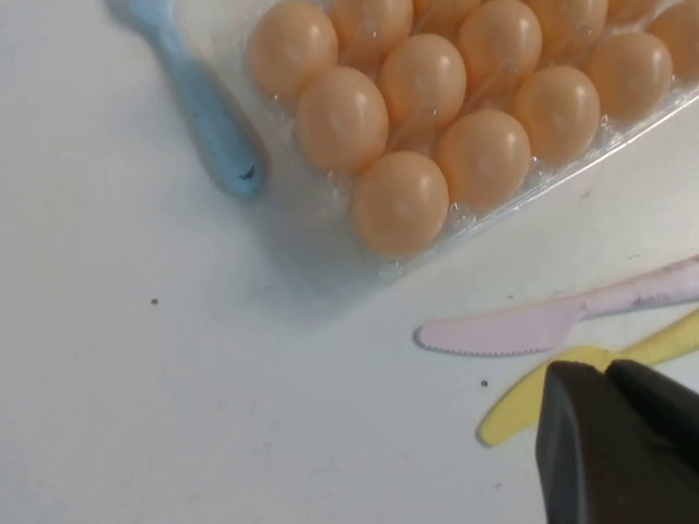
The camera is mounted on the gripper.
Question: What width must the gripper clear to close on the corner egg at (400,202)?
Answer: Side to side, the width of the corner egg at (400,202) is about 4.7 cm.

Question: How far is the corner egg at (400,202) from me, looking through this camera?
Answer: The distance between the lens and the corner egg at (400,202) is 28.3 cm.

